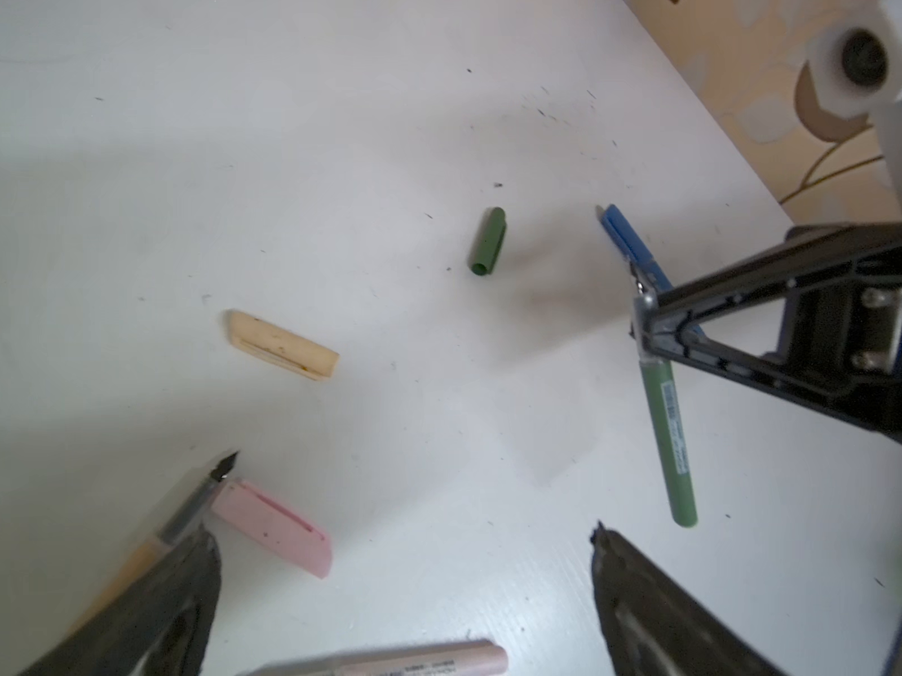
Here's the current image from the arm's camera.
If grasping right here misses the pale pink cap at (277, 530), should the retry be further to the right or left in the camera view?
Left
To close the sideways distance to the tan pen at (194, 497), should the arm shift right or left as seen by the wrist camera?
Left
